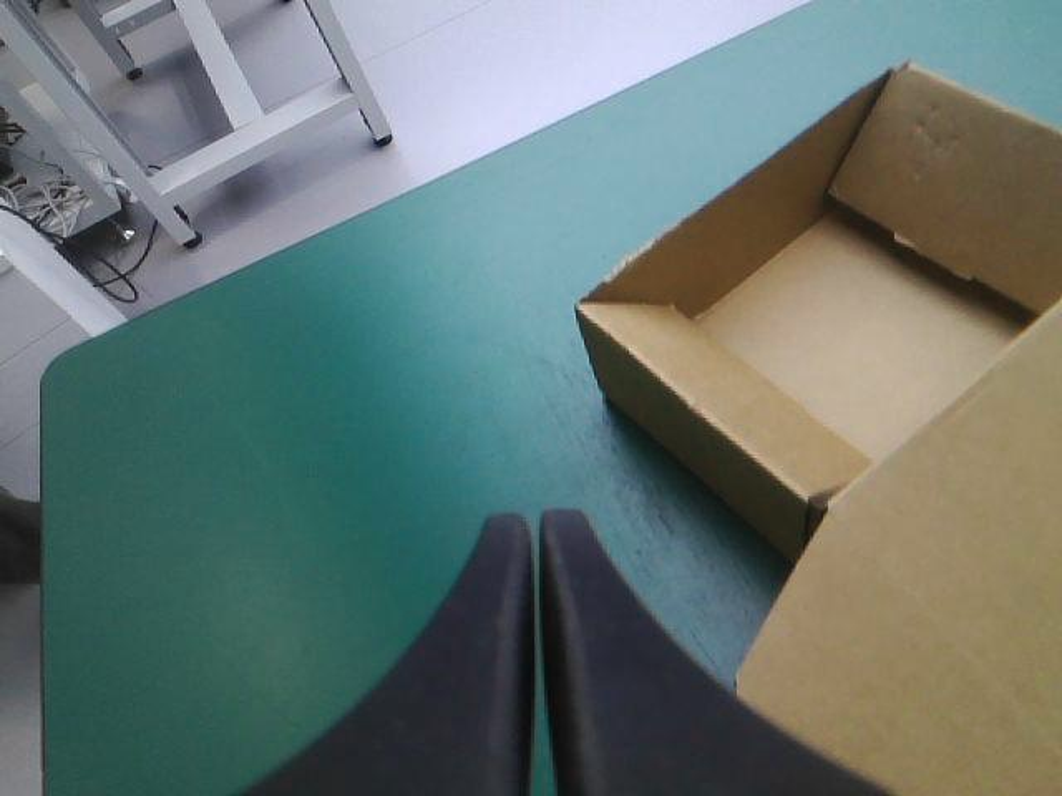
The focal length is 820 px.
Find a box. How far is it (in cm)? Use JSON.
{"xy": [784, 339], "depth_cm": 56.9}
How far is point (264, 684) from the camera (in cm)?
51.4
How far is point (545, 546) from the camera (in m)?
0.104
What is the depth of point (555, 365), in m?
0.605
